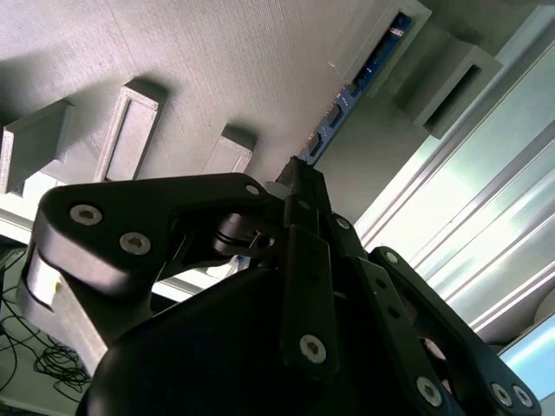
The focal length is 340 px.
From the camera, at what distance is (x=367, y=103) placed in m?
0.161

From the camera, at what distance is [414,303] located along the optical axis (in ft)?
0.345

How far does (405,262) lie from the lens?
0.391 feet

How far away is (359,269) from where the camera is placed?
0.096 metres

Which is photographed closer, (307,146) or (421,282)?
(421,282)

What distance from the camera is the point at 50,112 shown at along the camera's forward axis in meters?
0.154

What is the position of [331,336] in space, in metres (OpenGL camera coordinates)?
(0.011, -0.026, -0.069)

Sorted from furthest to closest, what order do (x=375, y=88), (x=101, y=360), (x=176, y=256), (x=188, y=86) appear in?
(x=188, y=86) > (x=375, y=88) > (x=176, y=256) > (x=101, y=360)

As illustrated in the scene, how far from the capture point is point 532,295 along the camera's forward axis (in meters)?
0.234

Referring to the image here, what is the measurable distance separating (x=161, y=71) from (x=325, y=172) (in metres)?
0.093

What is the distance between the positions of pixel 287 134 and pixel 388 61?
5.9 centimetres

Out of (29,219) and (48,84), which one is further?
(29,219)

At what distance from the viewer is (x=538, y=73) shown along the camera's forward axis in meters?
0.157

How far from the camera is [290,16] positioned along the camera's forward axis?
141 mm

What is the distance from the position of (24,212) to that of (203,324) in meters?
0.202

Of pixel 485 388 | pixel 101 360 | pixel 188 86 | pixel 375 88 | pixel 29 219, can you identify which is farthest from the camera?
pixel 29 219

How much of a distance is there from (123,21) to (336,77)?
0.094 meters

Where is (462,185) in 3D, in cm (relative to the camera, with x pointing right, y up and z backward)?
(10.4, 1.1, -19.0)

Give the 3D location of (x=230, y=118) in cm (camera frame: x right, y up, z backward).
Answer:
(-2.2, 4.2, -16.6)

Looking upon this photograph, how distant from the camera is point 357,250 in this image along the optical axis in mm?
113

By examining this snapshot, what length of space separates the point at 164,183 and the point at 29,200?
0.528ft

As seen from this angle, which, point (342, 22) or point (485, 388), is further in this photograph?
point (342, 22)
